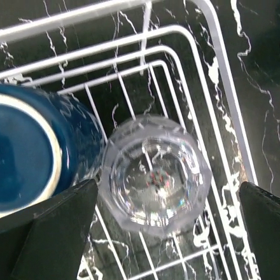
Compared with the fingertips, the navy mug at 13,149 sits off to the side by 9 cm left.
